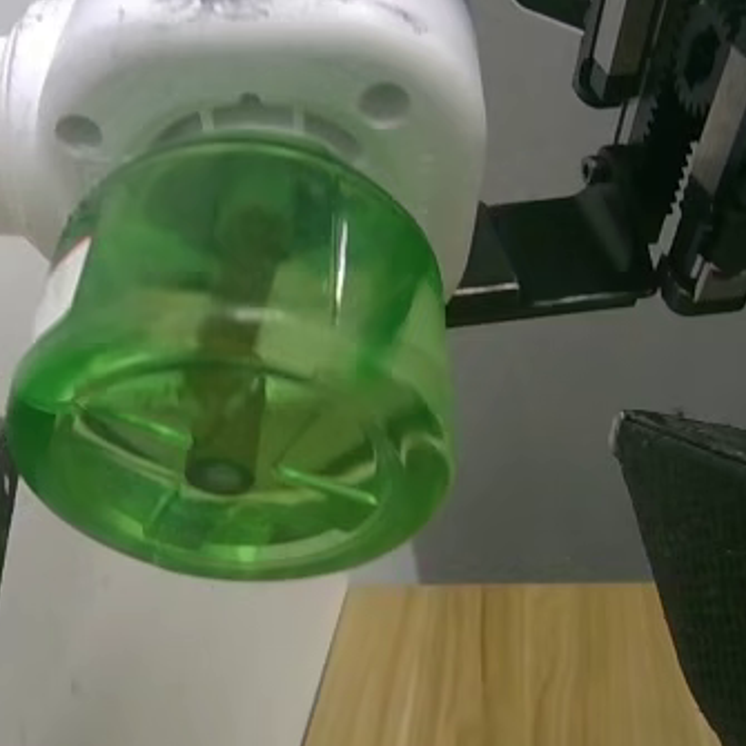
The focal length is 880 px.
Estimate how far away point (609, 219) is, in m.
0.146
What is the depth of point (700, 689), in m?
0.085
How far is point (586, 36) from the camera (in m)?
0.137
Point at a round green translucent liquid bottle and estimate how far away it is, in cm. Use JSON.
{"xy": [228, 410], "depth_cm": 8.2}
